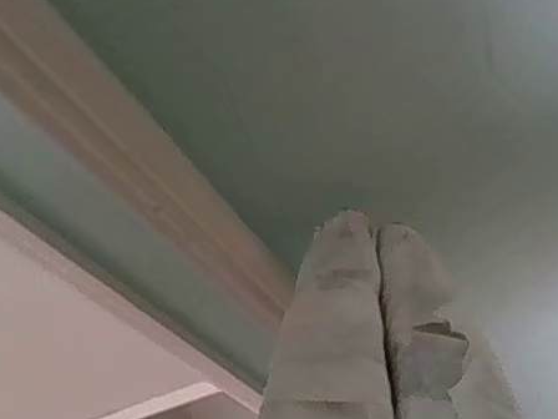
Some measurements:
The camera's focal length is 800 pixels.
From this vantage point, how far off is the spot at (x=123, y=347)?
0.44 meters

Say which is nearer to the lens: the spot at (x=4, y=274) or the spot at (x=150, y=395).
the spot at (x=150, y=395)

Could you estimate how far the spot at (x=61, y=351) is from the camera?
0.46 meters

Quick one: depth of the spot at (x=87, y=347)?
0.45 meters

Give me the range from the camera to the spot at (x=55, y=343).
0.46 meters

